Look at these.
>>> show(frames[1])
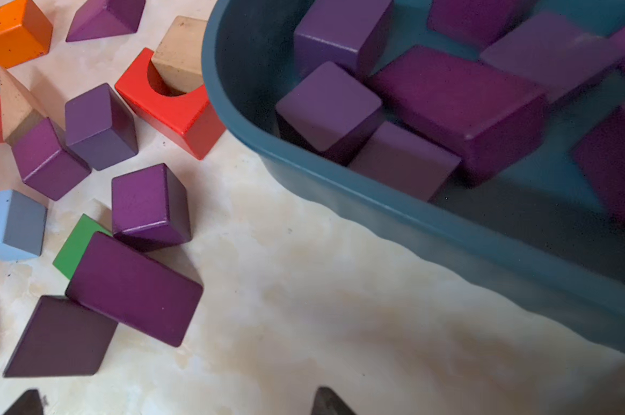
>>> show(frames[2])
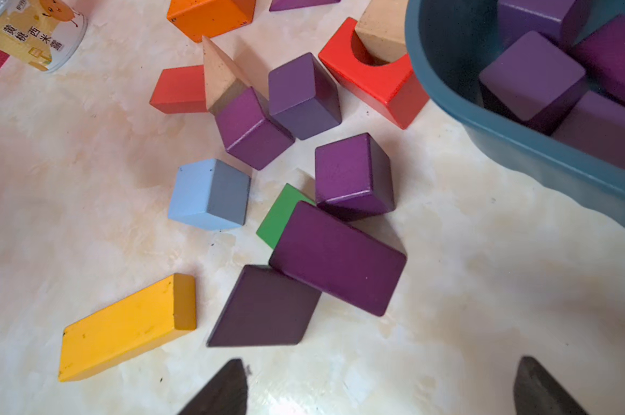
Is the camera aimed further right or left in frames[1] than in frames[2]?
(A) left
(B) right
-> B
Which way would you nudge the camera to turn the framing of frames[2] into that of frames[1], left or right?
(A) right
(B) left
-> A
